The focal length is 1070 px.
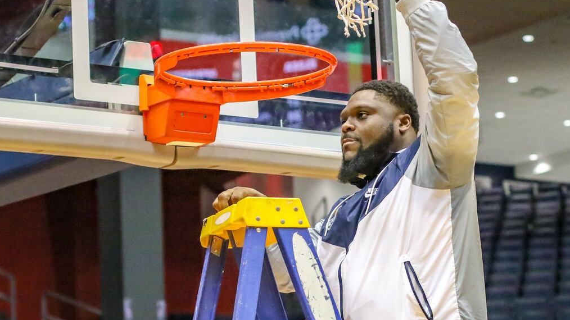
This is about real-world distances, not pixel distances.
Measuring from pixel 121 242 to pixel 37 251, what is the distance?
6.24 ft

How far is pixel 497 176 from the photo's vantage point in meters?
24.1

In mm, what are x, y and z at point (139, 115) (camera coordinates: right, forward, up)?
(-443, 3277, 136)

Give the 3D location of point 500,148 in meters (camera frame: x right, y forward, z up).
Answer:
(4.56, 22.48, 0.25)

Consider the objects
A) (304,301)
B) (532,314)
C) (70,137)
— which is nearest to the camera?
(304,301)

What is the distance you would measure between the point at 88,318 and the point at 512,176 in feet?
43.4

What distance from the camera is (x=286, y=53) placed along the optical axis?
134 inches

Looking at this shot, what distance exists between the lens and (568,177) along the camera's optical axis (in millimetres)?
24185

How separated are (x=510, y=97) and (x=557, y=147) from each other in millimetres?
4670

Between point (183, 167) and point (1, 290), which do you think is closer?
point (183, 167)

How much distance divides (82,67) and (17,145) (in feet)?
1.12

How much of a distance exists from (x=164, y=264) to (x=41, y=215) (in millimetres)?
1738

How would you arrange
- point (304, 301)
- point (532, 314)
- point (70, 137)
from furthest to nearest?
point (532, 314)
point (70, 137)
point (304, 301)

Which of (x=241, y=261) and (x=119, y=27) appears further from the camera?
(x=119, y=27)

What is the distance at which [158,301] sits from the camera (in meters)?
12.7

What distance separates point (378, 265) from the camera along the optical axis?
245 centimetres

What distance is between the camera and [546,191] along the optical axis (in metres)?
17.3

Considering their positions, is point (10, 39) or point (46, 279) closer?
point (10, 39)

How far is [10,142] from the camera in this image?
3.04 metres

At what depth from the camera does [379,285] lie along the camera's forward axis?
241cm

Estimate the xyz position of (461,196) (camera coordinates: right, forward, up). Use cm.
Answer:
(41, 247, -9)

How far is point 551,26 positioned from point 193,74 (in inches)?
485

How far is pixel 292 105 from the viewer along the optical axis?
143 inches
